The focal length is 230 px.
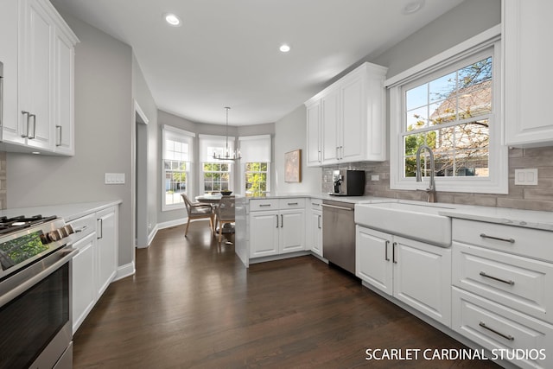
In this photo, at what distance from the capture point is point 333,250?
9.62 ft

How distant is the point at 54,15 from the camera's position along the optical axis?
185cm

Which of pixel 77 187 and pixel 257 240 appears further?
pixel 257 240

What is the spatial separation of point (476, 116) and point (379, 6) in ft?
4.44

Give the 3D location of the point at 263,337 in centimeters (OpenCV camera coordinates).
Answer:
(-9, 110, 169)

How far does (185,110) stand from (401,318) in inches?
216

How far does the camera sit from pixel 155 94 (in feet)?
14.7

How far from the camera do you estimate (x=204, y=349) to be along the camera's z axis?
1566mm

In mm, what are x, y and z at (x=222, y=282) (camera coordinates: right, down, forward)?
(-604, 1091, 2621)

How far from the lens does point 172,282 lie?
2615mm

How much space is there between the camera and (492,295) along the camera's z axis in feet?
4.60

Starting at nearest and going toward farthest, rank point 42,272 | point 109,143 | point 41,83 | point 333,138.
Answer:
1. point 42,272
2. point 41,83
3. point 109,143
4. point 333,138

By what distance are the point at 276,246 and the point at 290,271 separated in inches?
17.6

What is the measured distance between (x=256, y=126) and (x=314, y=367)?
6113 mm

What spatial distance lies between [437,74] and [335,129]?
1.28 meters

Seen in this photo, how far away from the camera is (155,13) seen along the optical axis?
7.61 ft

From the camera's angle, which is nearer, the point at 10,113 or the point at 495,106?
the point at 10,113

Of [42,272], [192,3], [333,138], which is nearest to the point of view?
[42,272]

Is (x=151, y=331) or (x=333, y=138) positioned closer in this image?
(x=151, y=331)

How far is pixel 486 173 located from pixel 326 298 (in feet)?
5.95

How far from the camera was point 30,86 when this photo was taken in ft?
5.43

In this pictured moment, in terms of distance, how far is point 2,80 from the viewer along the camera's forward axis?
4.01 feet

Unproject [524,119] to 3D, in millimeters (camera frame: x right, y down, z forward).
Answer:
(1567, -410, 1484)
